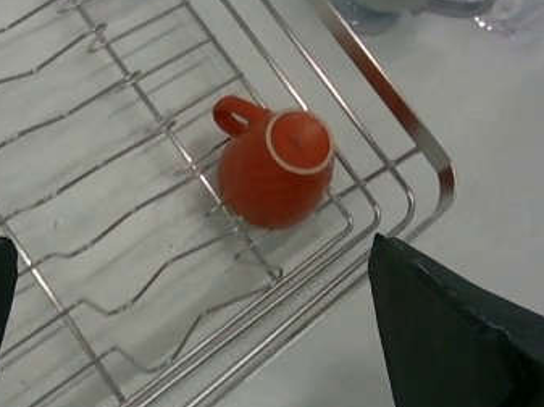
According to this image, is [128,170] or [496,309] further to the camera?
[128,170]

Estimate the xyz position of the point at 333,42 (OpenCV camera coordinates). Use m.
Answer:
(0.044, -0.116, 0.455)

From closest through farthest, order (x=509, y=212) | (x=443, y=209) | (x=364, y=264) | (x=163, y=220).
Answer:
(x=443, y=209) < (x=163, y=220) < (x=364, y=264) < (x=509, y=212)

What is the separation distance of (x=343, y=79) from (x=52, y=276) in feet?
0.780

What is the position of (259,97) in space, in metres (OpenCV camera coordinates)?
(-0.009, -0.071, 0.419)

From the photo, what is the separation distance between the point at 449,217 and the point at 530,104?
125 millimetres

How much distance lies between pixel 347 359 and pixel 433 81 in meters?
0.214

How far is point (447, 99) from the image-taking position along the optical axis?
47.3 centimetres

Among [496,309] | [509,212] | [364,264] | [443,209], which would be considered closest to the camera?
[496,309]

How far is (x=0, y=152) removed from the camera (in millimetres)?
360

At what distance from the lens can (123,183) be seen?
0.378 m

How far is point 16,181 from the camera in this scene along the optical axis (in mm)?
358

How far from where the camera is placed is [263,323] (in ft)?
1.263

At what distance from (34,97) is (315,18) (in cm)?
20.7

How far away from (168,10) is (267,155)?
0.497ft

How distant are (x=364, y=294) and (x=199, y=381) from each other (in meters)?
0.119

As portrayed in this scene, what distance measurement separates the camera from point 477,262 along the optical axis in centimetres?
44.4

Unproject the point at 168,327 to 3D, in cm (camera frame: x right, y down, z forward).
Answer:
(-6.1, 7.2, 36.6)

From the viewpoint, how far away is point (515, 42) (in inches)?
20.11

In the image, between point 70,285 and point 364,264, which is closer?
point 70,285

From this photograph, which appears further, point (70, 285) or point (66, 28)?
point (66, 28)

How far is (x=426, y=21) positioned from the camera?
19.23 inches

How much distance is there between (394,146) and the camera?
44.6cm
